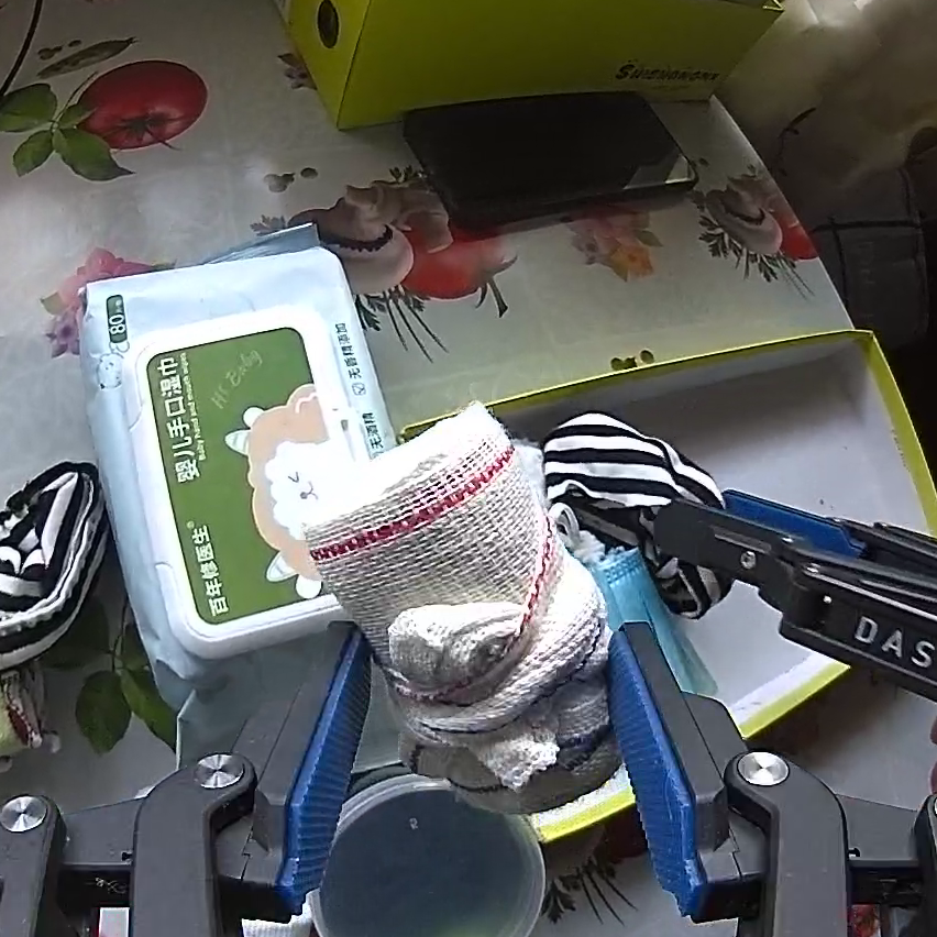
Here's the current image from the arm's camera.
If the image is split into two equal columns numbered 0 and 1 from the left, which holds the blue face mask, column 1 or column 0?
Column 1

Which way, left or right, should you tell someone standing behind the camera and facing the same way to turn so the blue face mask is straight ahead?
Right

